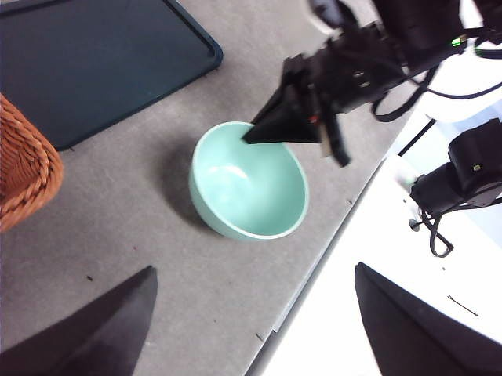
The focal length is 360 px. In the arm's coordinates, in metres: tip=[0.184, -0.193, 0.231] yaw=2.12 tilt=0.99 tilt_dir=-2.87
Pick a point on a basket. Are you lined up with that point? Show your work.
Basket: at (23, 180)
Going straight down, the gripper lands at: (155, 357)
Offset right in the image ≈ -0.120 m
Offset up in the image ≈ 0.106 m
Image right, in the arm's axes = (cos(yaw), sin(yaw)) = (cos(2.12), sin(2.12)) = (-0.522, 0.853)
Image up, in the arm's axes = (-sin(yaw), cos(yaw)) = (-0.853, -0.522)
Move = offset right · image right + offset up · image up = -0.120 · (-0.522, 0.853) + 0.106 · (-0.853, -0.522) = (-0.028, -0.158) m
Target = tip + move = (0.184, -0.193) + (-0.028, -0.158) = (0.156, -0.351) m
Distance to move = √((-0.028)² + (-0.158)²) = 0.160 m
Lined up (within 0.02 m)? 0.160 ≥ 0.02, so no
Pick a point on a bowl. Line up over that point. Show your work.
Bowl: at (247, 192)
Going straight down, the gripper lands at: (155, 357)
Offset right in the image ≈ 0.073 m
Offset up in the image ≈ 0.169 m
Image right, in the arm's axes = (cos(yaw), sin(yaw)) = (cos(2.12), sin(2.12)) = (-0.522, 0.853)
Image up, in the arm's axes = (-sin(yaw), cos(yaw)) = (-0.853, -0.522)
Move = offset right · image right + offset up · image up = 0.073 · (-0.522, 0.853) + 0.169 · (-0.853, -0.522) = (-0.182, -0.026) m
Target = tip + move = (0.184, -0.193) + (-0.182, -0.026) = (0.002, -0.219) m
Distance to move = √((-0.182)² + (-0.026)²) = 0.184 m
Lined up to begin with (within 0.02 m)? 0.184 ≥ 0.02, so no
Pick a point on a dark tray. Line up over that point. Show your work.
Dark tray: at (95, 63)
Going straight down, the gripper lands at: (155, 357)
Offset right in the image ≈ -0.110 m
Offset up in the image ≈ 0.278 m
Image right, in the arm's axes = (cos(yaw), sin(yaw)) = (cos(2.12), sin(2.12)) = (-0.522, 0.853)
Image up, in the arm's axes = (-sin(yaw), cos(yaw)) = (-0.853, -0.522)
Move = offset right · image right + offset up · image up = -0.110 · (-0.522, 0.853) + 0.278 · (-0.853, -0.522) = (-0.180, -0.239) m
Target = tip + move = (0.184, -0.193) + (-0.180, -0.239) = (0.004, -0.432) m
Distance to move = √((-0.180)² + (-0.239)²) = 0.299 m
Lined up to begin with (within 0.02 m)? 0.299 ≥ 0.02, so no
